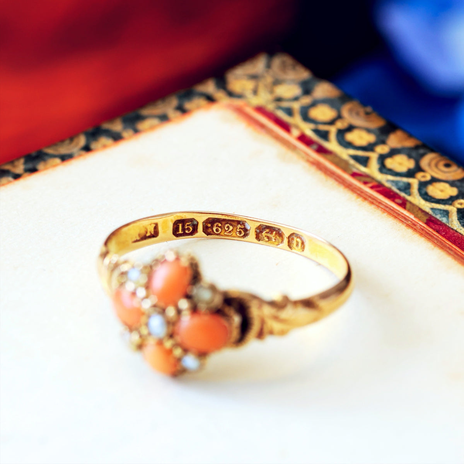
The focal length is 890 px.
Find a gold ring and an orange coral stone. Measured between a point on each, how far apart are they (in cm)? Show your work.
Gold ring: at (197, 302), depth ≈ 6.4 cm
Orange coral stone: at (202, 332), depth ≈ 6.4 cm
Difference across the image ≈ 0.2 cm
Depth difference = 6.4 - 6.4 = 0.0 cm
Total distance = √(difference across the image² + depth difference²) = √(0.2² + 0.0²) = 0.2 cm
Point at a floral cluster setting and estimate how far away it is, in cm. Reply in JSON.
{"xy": [172, 312], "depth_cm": 6.4}
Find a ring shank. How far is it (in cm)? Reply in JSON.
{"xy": [241, 234], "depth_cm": 8.0}
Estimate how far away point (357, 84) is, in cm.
10.4
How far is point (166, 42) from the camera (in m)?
0.098
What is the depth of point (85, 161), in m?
0.087
